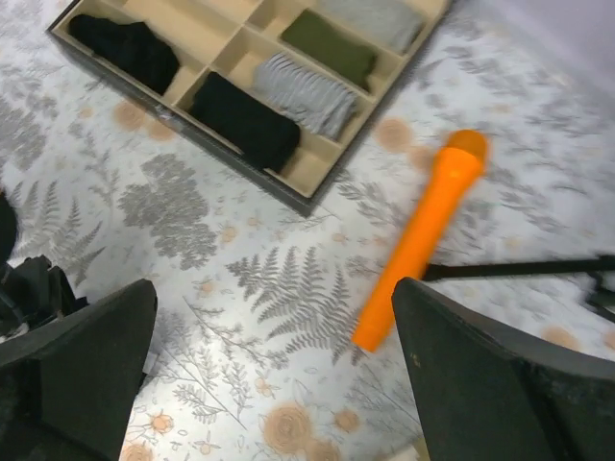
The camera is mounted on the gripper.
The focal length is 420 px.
Input: Please estimate how far pixel (89, 316) lies from pixel (287, 33).
A) 15.7 inches
B) 7.8 inches
Output: A
Input: Which is farther out, pixel (89, 316) or pixel (341, 129)?
A) pixel (341, 129)
B) pixel (89, 316)
Output: A
Input: how far away is pixel (287, 33) from the camera in this shot
A) 24.0 inches
B) 16.9 inches
C) 48.5 inches
D) 34.1 inches
Output: B
Input: Tell me if pixel (261, 294) is beyond 26 inches from the camera.
A) Yes
B) No
Output: B
Input: From this vantage point, how far off is pixel (265, 37)?
A) 36.5 inches
B) 16.6 inches
Output: B
Input: Distance to pixel (476, 109) exceeds distance to pixel (201, 396) by how much?
A) 1.1 inches
B) 5.6 inches
C) 3.2 inches
D) 1.9 inches
Output: C
Input: In the actual world, pixel (265, 37) is how far from pixel (476, 109)?
A) 27.4 inches
B) 16.1 inches
C) 9.4 inches
D) 46.9 inches
Output: C
